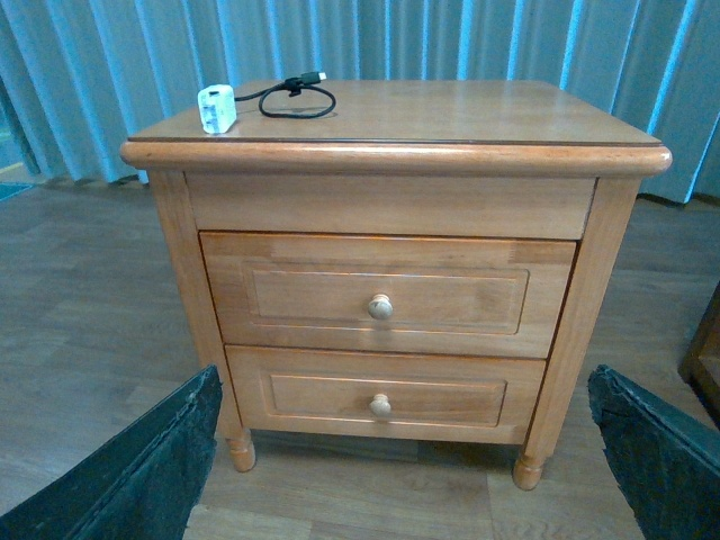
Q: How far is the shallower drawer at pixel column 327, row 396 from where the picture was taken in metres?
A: Around 0.564 m.
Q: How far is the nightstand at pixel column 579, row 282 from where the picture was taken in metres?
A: Around 0.441 m.
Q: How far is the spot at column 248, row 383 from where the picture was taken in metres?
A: Around 0.563 m.
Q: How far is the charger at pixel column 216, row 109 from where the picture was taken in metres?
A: Around 0.391 m.
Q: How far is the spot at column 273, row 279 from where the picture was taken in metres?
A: Around 0.473 m.
